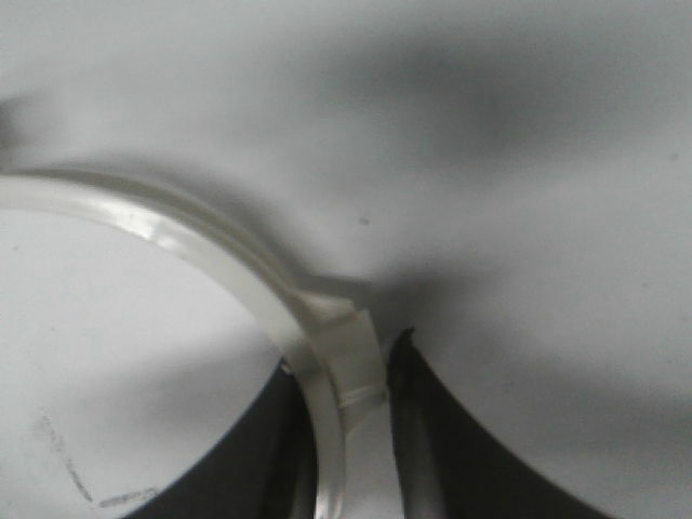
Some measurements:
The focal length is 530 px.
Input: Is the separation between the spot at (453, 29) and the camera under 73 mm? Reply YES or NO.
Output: NO.
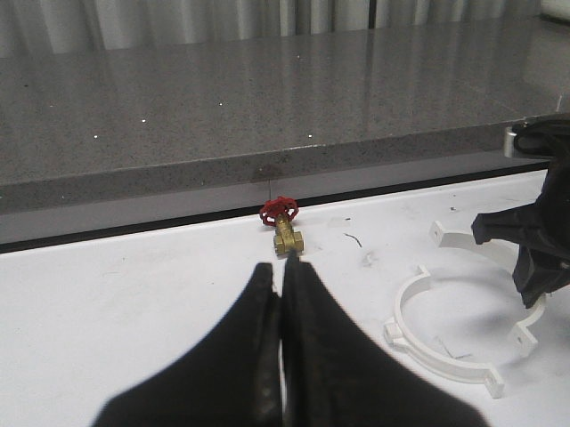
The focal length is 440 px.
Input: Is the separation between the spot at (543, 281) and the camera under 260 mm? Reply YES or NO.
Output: NO.
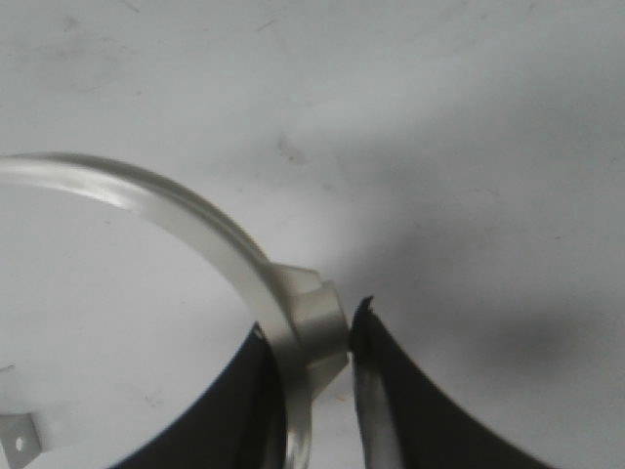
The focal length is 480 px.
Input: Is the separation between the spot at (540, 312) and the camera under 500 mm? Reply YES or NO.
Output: YES.
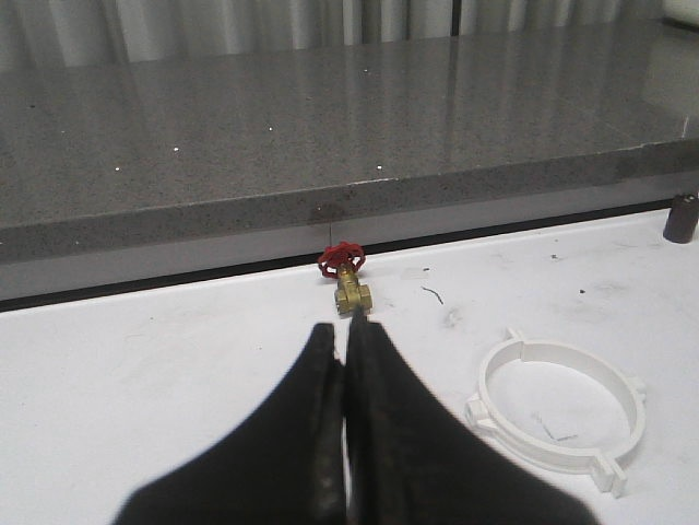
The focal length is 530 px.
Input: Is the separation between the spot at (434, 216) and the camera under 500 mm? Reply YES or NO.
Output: NO.
